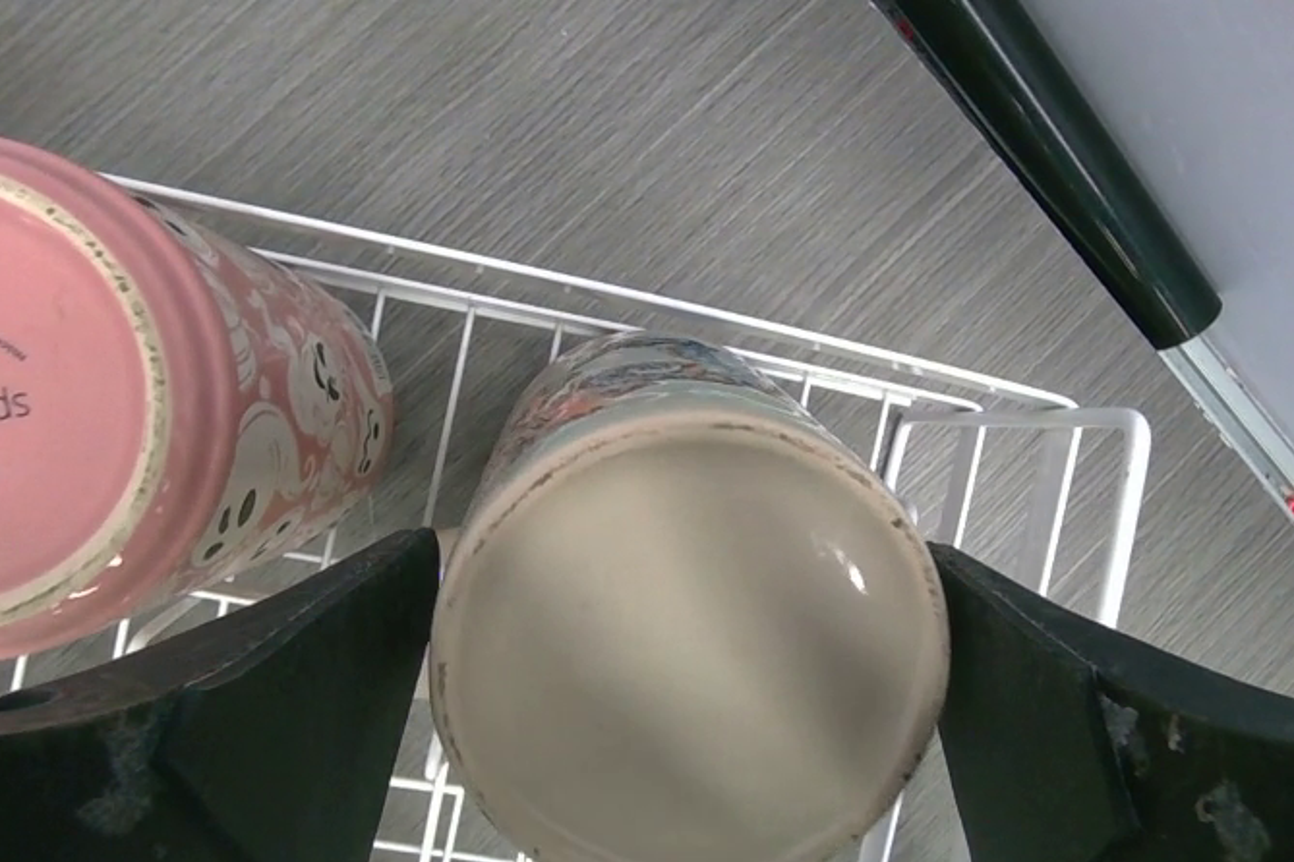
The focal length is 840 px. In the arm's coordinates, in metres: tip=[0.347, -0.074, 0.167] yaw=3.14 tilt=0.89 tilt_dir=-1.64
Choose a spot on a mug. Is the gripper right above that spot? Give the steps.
Mug: at (689, 632)
Spot straight below the gripper: (668, 560)
Offset right in the picture ≈ 0.000 m
Offset up in the picture ≈ -0.006 m
Picture right, in the arm's axes = (cos(yaw), sin(yaw)) = (cos(3.14), sin(3.14)) = (-1.000, 0.002)
Picture up, in the arm's axes = (-sin(yaw), cos(yaw)) = (-0.002, -1.000)
Move = offset right · picture right + offset up · picture up = 0.000 · (-1.000, 0.002) + (-0.006) · (-0.002, -1.000) = (0.000, 0.006) m
Target = tip + move = (0.347, -0.074) + (0.000, 0.006) = (0.347, -0.068) m
Length of the move = √(0.000² + 0.006²) = 0.006 m
Lined up (within 0.02 m)? 0.006 < 0.02, so yes
